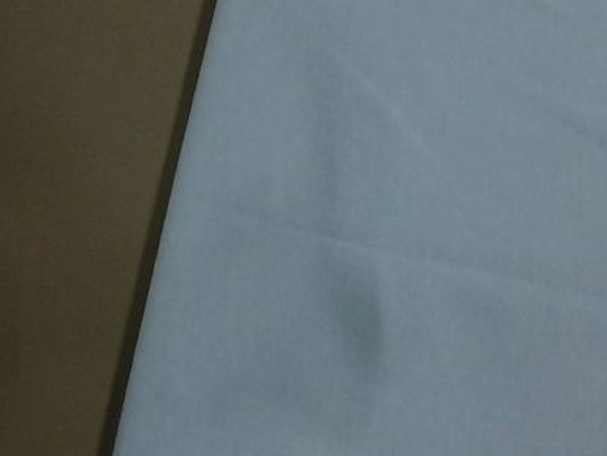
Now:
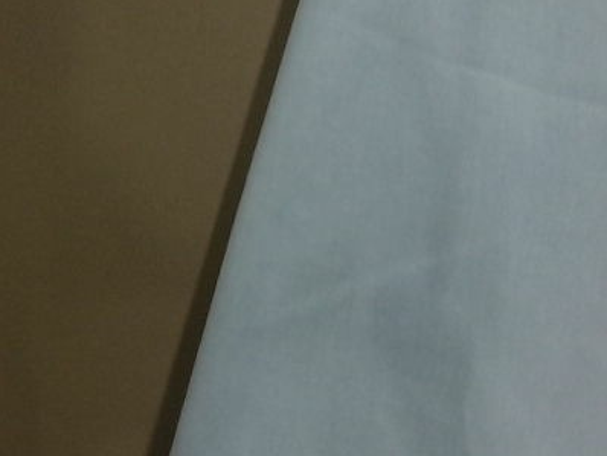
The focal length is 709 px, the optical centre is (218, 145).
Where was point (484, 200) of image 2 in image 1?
[346, 359]
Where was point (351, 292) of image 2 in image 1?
[231, 455]
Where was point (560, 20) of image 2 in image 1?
[405, 186]
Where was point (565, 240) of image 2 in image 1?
[420, 388]
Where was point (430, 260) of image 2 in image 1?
[301, 418]
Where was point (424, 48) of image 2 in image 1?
[285, 222]
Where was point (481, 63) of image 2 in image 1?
[336, 232]
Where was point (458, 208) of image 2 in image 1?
[323, 368]
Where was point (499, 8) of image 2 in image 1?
[350, 180]
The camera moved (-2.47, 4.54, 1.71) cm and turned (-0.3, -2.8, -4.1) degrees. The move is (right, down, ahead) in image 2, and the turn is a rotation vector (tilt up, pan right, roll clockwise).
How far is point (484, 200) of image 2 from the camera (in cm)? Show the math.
In image 1: (346, 359)
Lens distortion: small
With the camera's turn undone = (346, 359) rotated by (0.3, 2.8, 4.1) degrees = (366, 367)
Parallax in y = 367 − 200 = 167 px
Pixels from centre = 367 − 145 = 222 px
Depth = (focal length × move down − pixels from centre × move ahead) / parallax = (709 × 4.54 − 222 × 1.71) / 167 = (3218.86 − 379.62) / 167 = 2839.24 / 167 = 17.0 cm
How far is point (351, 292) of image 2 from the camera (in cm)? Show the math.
In image 1: (231, 455)
Lens distortion: small
With the camera's turn undone = (231, 455) rotated by (0.3, 2.8, 4.1) degrees = (244, 452)
Parallax in y = 452 − 292 = 160 px
Pixels from centre = 452 − 145 = 307 px
Depth = (focal length × move down − pixels from centre × move ahead) / parallax = (709 × 4.54 − 307 × 1.71) / 160 = (3218.86 − 524.97) / 160 = 2693.89 / 160 = 16.8 cm
